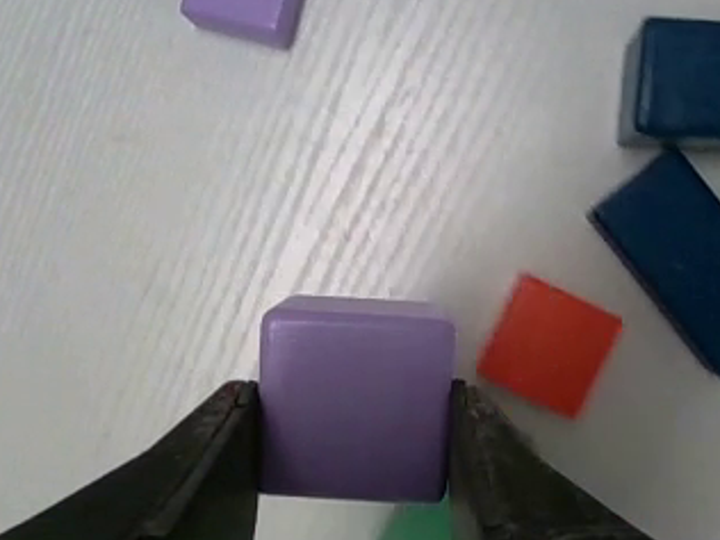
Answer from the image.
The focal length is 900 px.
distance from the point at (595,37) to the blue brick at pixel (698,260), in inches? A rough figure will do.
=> 3 in.
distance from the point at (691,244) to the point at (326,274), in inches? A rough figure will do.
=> 4 in.
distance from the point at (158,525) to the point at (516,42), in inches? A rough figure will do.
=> 8 in.
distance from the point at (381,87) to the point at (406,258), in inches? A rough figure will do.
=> 2 in.
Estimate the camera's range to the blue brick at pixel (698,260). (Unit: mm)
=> 242 mm.
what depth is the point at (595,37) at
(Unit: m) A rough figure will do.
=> 0.26 m.
